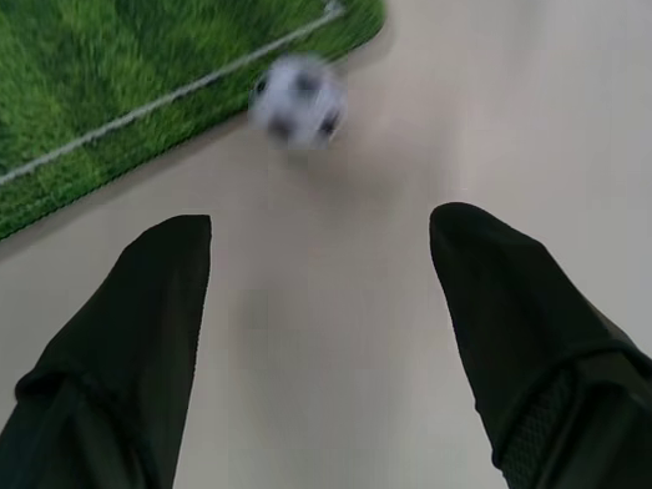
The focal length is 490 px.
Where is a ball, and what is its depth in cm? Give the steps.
Location: (298, 101)
Edge pixels: (261, 76), (339, 125)
Apparent size = sqrt((339 - 261)^2 + (125 - 76)^2) = 92 px
Real size: about 2.5 cm
Distance = focal length * real size / apparent size = 490 * 2.5 / 92 = 13.3 cm
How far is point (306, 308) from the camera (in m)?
0.112
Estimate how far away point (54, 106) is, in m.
0.131
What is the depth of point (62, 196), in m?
0.123
